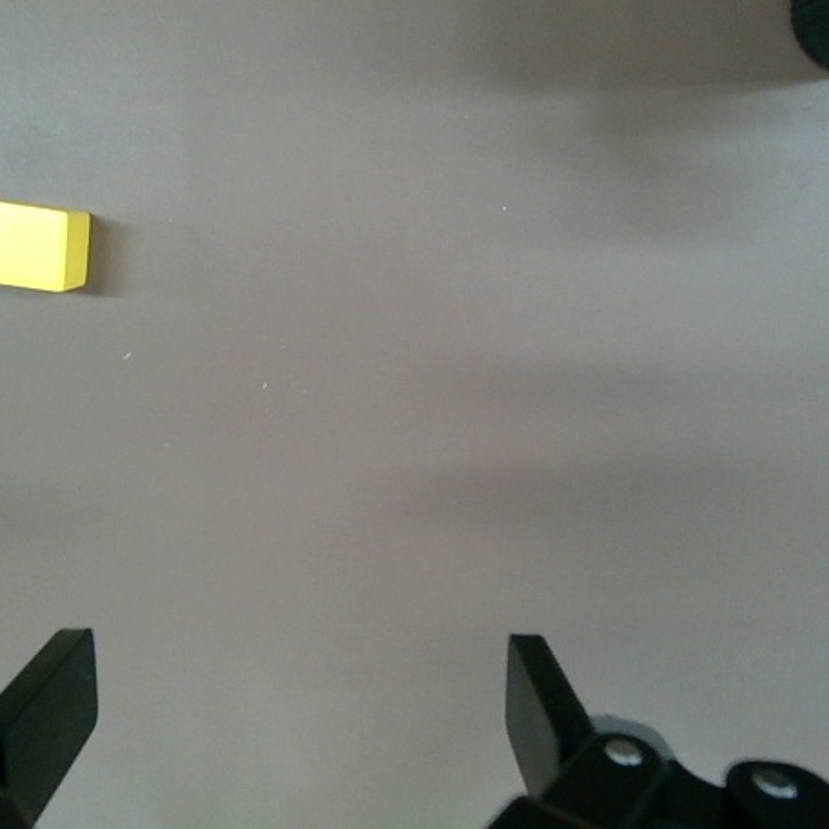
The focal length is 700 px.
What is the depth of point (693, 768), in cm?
60.7
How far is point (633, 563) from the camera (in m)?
0.556
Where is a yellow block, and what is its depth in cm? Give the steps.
Position in the image: (33, 243)
Endpoints: (30, 287), (40, 207)
Span in pixels = √((40 − 30)² + (287 − 207)²) = 81 px
Actual span ≈ 4.8 cm
Depth = focal length × actual span / span in pixels = 700 × 4.8 / 81 = 41.5 cm
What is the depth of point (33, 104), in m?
0.454
